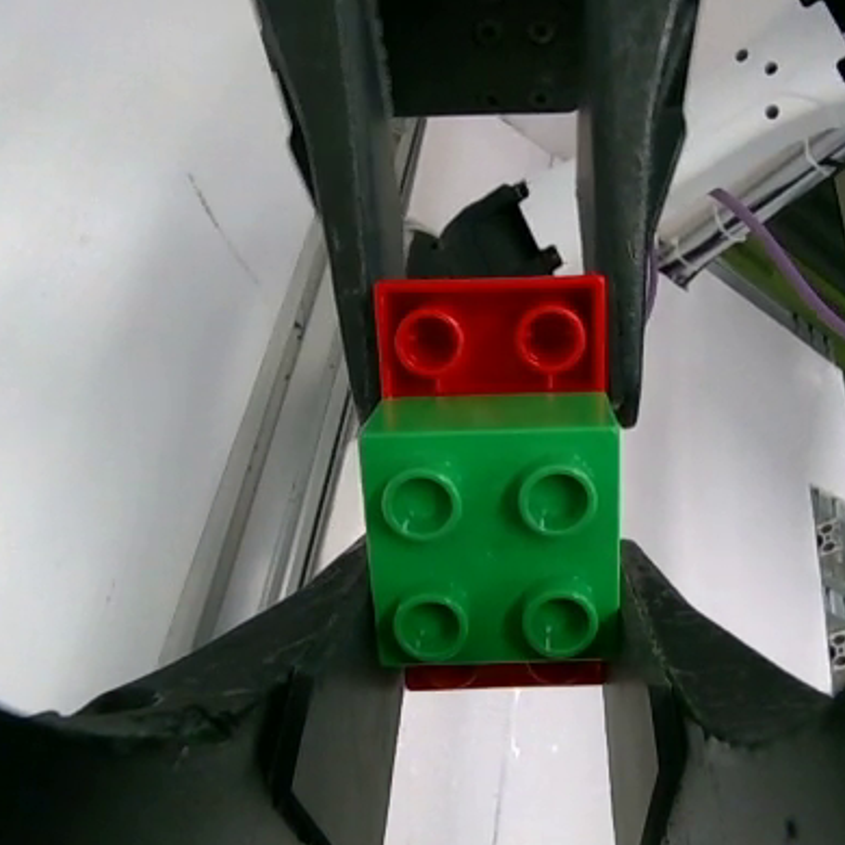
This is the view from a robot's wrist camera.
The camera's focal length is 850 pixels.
Figure out the distance from the fingertips to the red lego at column 456, row 334. I need it in inches. Answer in a sentence.
Answer:
The separation between the fingertips and the red lego at column 456, row 334 measures 1.8 inches.
Estimate the distance between the camera and the larger green brick at column 492, row 492. I need it in inches. Answer in a sentence.
Answer:
Along the camera's viewing axis, the larger green brick at column 492, row 492 is 4.3 inches out.
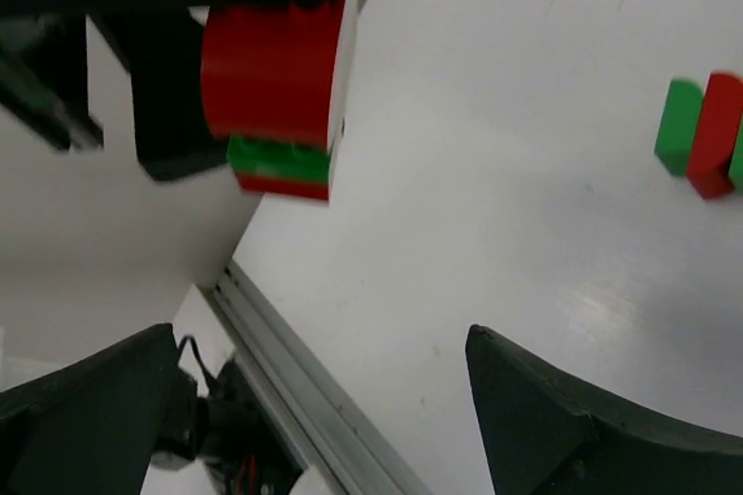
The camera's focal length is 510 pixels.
Figure out the distance from the fingertips to the red lego at column 721, row 113. I need it in inches. Answer in a sentence.
Answer:
The separation between the fingertips and the red lego at column 721, row 113 measures 10.4 inches.
Estimate the distance between the camera and the green brick at column 681, row 114. I need it in inches. Answer in a sentence.
Answer:
Along the camera's viewing axis, the green brick at column 681, row 114 is 11.2 inches out.
